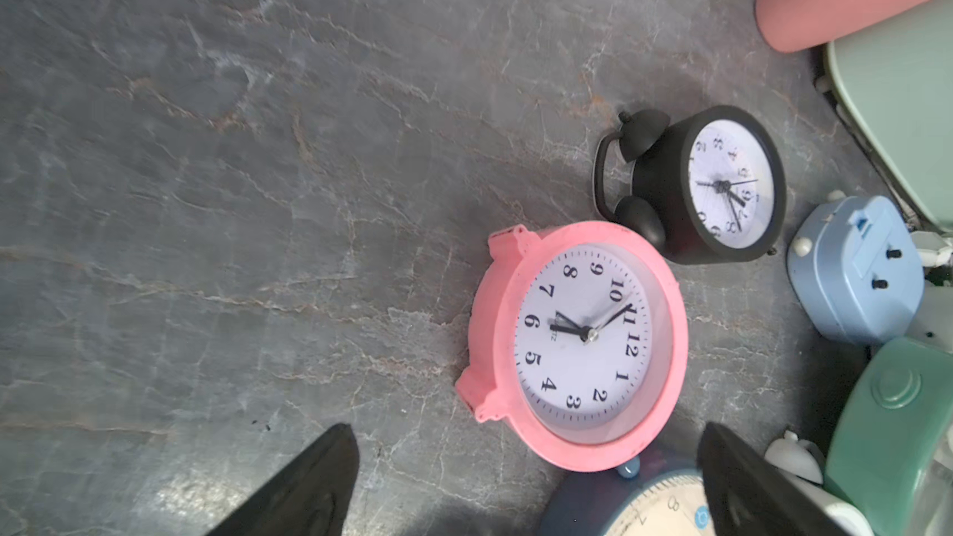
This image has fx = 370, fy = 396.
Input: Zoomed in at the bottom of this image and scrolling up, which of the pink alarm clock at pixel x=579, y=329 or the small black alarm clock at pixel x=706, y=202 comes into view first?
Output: The pink alarm clock
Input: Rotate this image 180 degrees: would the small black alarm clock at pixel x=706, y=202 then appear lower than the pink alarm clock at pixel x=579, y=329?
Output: Yes
